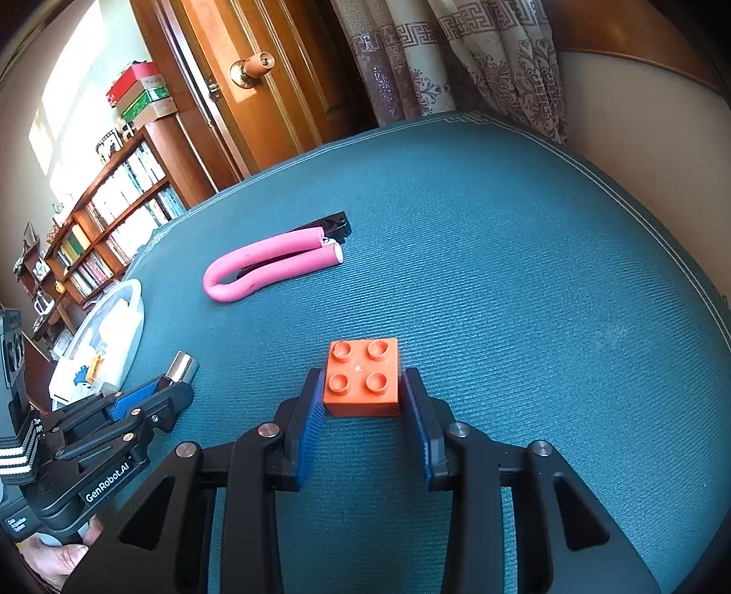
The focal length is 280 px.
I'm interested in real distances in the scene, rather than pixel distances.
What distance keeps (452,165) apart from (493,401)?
243mm

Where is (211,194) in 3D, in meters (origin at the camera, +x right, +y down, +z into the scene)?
(-0.694, -0.510, 1.100)

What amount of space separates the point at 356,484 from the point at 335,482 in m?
0.010

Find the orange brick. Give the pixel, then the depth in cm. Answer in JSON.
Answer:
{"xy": [363, 377], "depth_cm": 11.4}

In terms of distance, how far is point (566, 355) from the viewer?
0.105 m

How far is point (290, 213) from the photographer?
0.291m

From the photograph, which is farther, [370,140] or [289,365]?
[370,140]

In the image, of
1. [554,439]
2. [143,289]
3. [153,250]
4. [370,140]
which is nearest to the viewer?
[554,439]

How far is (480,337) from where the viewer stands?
0.129m

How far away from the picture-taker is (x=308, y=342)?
0.534 ft

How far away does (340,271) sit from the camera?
0.638 ft

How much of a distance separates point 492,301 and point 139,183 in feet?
4.784

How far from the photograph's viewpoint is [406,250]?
188mm

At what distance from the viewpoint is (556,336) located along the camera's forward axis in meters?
0.113

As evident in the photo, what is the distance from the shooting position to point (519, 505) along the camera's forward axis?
0.055 meters

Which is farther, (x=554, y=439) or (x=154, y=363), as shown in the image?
(x=154, y=363)

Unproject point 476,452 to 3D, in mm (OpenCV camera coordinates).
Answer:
(32, 41, 65)

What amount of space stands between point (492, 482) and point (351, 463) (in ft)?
0.235
